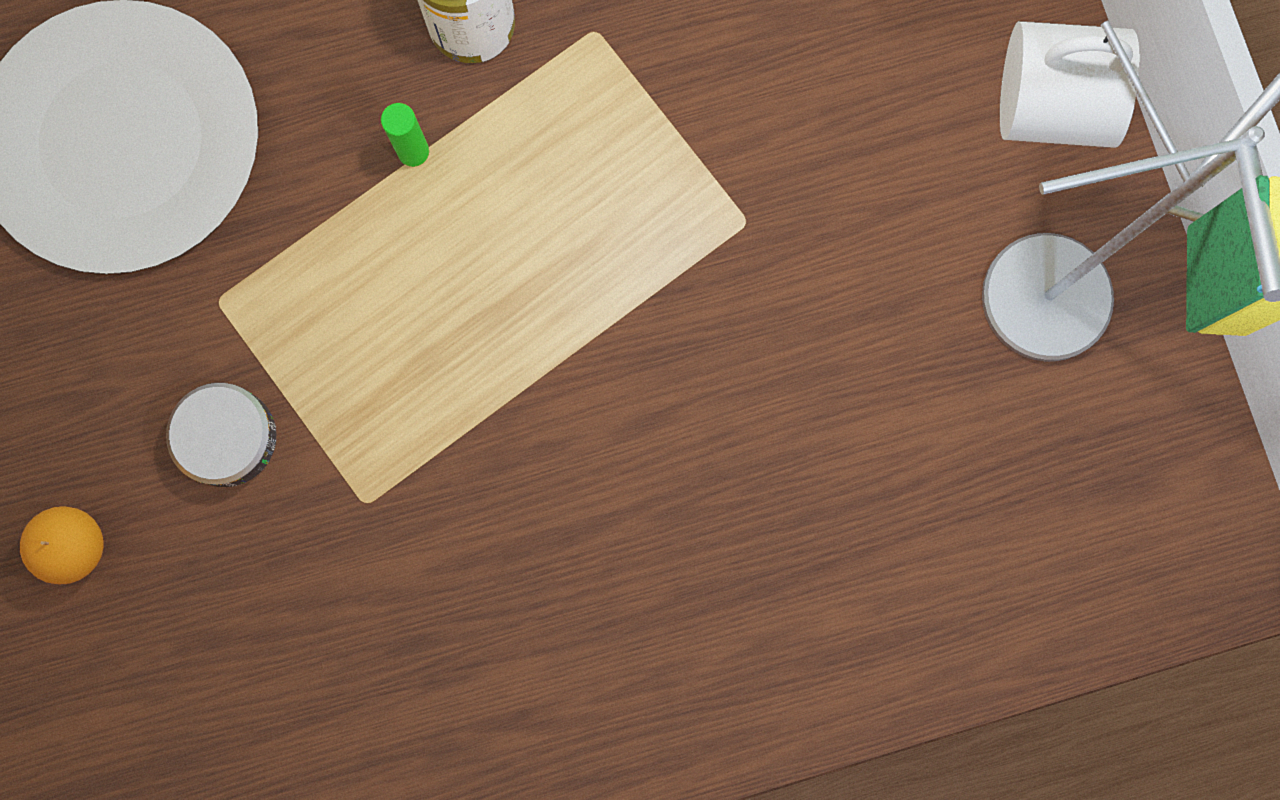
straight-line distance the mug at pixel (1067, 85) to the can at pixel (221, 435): 71 cm
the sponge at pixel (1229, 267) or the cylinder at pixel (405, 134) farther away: the cylinder
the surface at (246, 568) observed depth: 120 cm
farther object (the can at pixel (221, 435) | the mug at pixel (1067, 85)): the can
